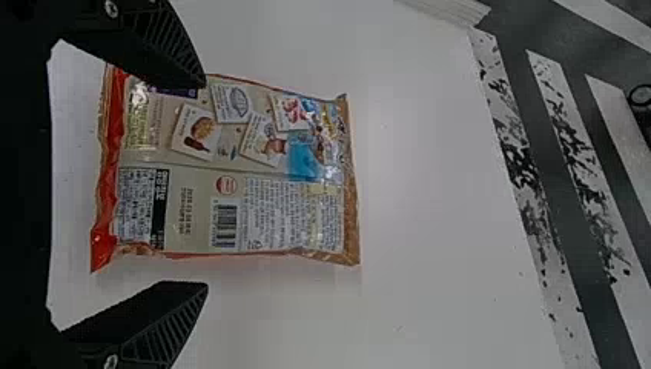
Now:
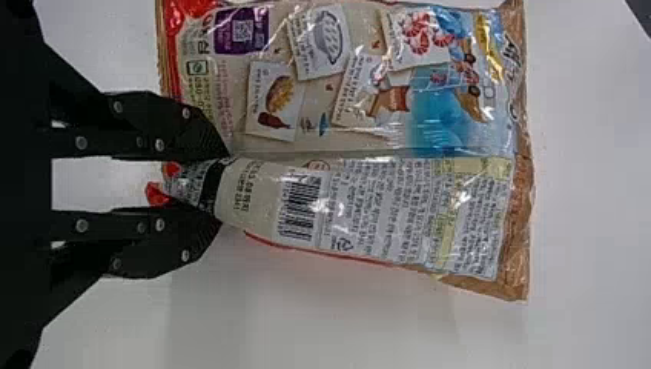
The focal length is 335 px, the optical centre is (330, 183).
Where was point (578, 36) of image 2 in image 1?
[435, 102]
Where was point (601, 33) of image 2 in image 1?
[450, 102]
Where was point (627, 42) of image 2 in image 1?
[465, 111]
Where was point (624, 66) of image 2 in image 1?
[460, 129]
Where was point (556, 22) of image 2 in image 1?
[422, 90]
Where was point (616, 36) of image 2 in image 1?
[459, 105]
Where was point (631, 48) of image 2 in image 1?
[467, 115]
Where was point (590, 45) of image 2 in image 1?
[442, 110]
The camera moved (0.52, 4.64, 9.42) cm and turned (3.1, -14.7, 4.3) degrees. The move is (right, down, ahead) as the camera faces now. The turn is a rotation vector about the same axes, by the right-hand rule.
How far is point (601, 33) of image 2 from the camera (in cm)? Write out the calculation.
Match in image 1: (450, 102)
Lens distortion: small
Without the rotation = (450, 102) rotated by (-3.1, 14.7, -4.3) degrees = (550, 98)
Parallax in y = 98 - 33 = 65 px
Pixels from centre = 98 - 183 = -85 px
Depth = (focal length * move down - pixels from centre * move ahead) / parallax = (335 * 4.64 - (-85) * 9.42) / 65 = (1554.4 - (-800.7)) / 65 = 2355.1 / 65 = 36.2 cm
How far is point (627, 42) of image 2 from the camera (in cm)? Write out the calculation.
Match in image 1: (465, 111)
Lens distortion: small
Without the rotation = (465, 111) rotated by (-3.1, 14.7, -4.3) degrees = (570, 106)
Parallax in y = 106 - 42 = 64 px
Pixels from centre = 106 - 183 = -77 px
Depth = (focal length * move down - pixels from centre * move ahead) / parallax = (335 * 4.64 - (-77) * 9.42) / 64 = (1554.4 - (-725.34)) / 64 = 2279.74 / 64 = 35.6 cm
